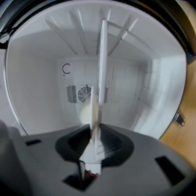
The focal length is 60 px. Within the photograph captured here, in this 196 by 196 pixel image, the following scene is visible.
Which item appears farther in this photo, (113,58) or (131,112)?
(131,112)

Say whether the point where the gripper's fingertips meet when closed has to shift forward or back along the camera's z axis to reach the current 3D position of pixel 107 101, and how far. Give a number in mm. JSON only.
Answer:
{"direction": "forward", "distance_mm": 167}

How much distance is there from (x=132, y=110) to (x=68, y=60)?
0.40 meters

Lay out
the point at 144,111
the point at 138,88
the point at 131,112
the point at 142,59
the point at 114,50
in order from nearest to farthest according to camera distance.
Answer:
the point at 114,50
the point at 142,59
the point at 144,111
the point at 138,88
the point at 131,112

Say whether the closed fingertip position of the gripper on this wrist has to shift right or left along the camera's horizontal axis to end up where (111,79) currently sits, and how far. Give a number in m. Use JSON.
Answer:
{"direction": "right", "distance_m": 0.071}

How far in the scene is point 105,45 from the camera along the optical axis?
74 millimetres

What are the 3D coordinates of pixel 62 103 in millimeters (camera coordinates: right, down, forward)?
(-182, 29, 265)

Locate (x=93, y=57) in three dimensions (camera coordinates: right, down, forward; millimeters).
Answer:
(-15, -165, 202)

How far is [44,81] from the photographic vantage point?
14.8cm

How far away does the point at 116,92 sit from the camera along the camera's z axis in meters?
0.26

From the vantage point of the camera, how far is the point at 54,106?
209 mm

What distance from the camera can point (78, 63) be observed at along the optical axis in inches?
8.21

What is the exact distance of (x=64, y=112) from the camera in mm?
283

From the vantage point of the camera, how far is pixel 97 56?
200mm

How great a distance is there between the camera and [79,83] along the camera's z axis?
0.24 meters

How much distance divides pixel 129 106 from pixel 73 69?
32.9 centimetres

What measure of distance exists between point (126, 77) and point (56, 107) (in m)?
0.35

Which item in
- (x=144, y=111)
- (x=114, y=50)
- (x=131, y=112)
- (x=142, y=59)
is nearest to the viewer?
(x=114, y=50)

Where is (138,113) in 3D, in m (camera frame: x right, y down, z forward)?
(0.194, 0.074, 0.239)

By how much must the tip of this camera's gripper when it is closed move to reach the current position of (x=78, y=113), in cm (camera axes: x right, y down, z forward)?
(-9.0, 3.6, 18.6)

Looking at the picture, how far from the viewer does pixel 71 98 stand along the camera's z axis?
0.26 metres

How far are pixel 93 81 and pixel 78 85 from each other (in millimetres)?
71

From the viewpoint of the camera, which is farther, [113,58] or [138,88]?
[138,88]

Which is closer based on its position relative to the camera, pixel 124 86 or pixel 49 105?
pixel 49 105

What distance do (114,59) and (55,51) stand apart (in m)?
0.22

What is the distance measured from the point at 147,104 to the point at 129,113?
12.8 centimetres

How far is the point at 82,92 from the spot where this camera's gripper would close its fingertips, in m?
0.17
